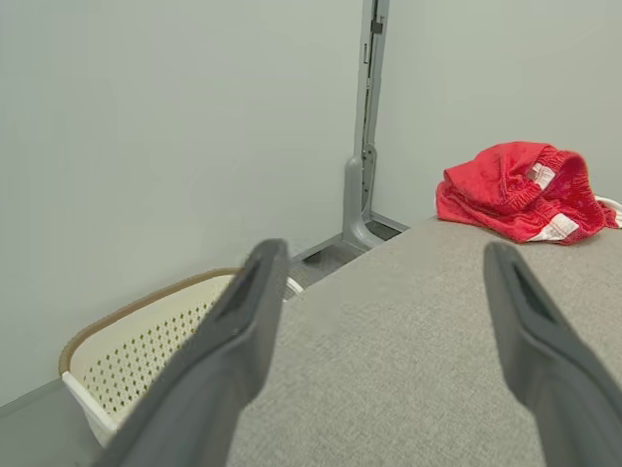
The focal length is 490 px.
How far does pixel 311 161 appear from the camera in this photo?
879 millimetres

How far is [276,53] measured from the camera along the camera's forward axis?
74.4cm

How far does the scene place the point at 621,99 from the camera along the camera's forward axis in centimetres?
70.1

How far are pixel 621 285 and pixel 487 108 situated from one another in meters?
0.544

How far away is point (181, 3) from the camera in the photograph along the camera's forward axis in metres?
0.615

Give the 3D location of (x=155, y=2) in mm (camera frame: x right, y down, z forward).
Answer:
(-182, -273, 593)

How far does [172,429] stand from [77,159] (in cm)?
59.2

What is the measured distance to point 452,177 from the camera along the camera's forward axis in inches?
20.94

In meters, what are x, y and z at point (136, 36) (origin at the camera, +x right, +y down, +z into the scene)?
(-0.203, -0.231, 0.592)

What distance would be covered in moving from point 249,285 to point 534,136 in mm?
846

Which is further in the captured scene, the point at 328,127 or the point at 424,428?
the point at 328,127

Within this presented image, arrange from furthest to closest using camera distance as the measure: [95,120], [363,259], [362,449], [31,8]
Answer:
[95,120]
[31,8]
[363,259]
[362,449]

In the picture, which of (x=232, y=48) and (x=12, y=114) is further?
(x=232, y=48)

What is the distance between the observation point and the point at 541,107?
791 millimetres

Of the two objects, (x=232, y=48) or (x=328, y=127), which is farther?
(x=328, y=127)

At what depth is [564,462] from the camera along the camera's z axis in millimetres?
63

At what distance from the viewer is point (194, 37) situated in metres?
0.644

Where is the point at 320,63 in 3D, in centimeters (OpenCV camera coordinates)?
(1.8, -28.4, 81.3)

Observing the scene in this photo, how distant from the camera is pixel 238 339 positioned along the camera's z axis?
0.265ft

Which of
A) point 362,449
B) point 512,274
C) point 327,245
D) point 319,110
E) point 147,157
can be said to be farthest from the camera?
point 327,245

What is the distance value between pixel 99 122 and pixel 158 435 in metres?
0.596

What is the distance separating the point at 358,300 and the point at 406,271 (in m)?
0.061

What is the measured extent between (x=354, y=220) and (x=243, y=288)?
0.918 m
